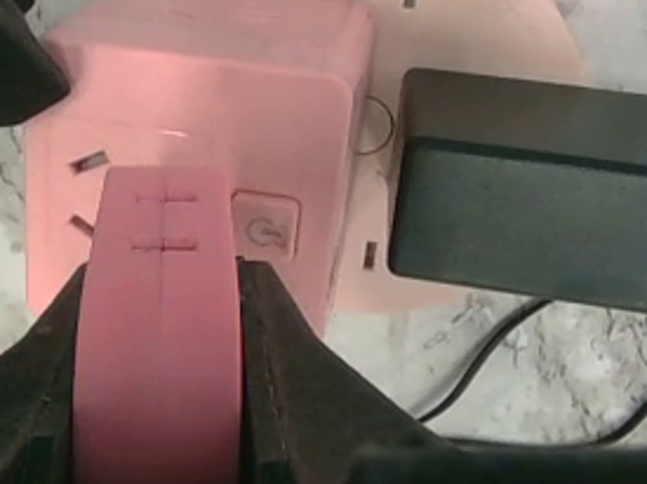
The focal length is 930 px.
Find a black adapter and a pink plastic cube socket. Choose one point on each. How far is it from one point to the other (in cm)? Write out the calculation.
Black adapter: pixel (542, 189), depth ≈ 16.7 cm
Pink plastic cube socket: pixel (241, 81), depth ≈ 15.7 cm
Offset across the image ≈ 5.8 cm
Depth offset = 16.7 − 15.7 = 1.0 cm
Total distance = √(offset across the image² + depth offset²) = √(5.8² + 1.0²) = 5.9 cm
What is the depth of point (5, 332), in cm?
29.7
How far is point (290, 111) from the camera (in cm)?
15.7
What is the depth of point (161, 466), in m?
0.086
